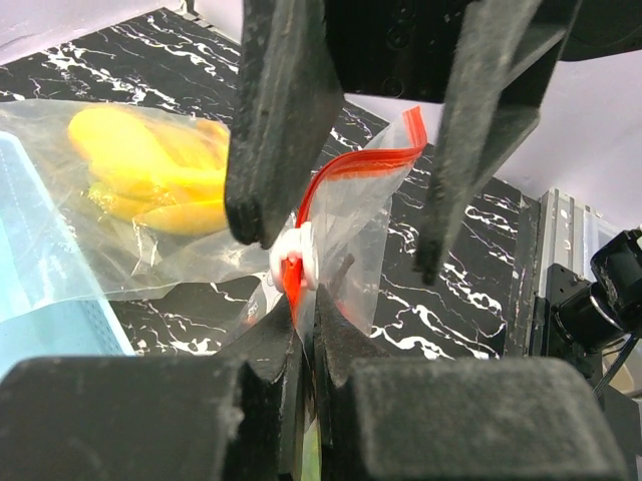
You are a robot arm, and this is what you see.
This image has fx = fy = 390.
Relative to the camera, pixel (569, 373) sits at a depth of 3.3 cm.
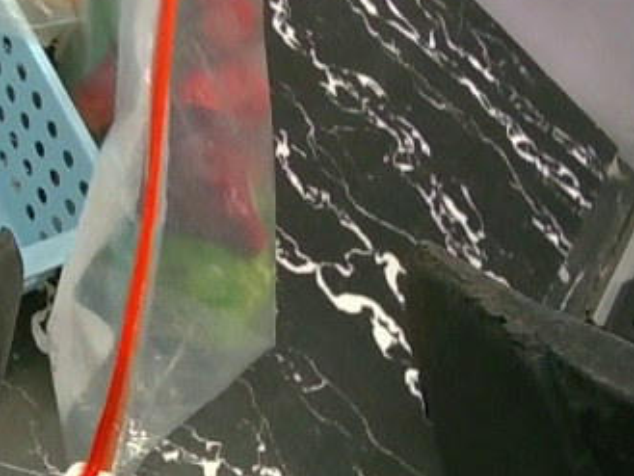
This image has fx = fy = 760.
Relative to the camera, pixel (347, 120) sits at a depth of 52.2 cm.
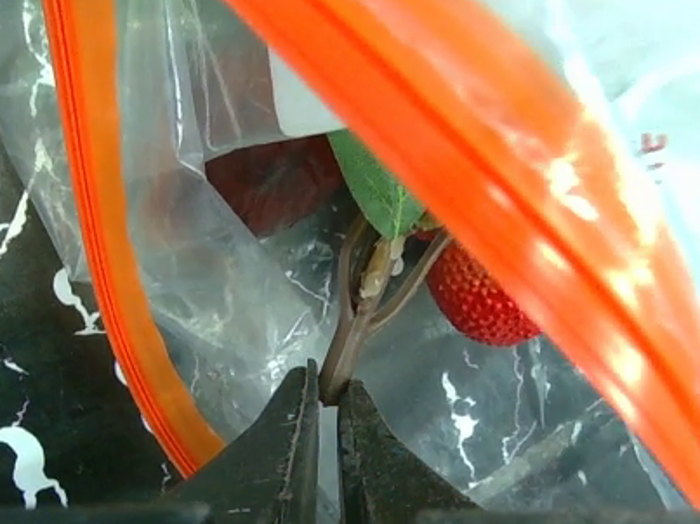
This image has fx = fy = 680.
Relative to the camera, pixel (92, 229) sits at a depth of 14.8 cm.
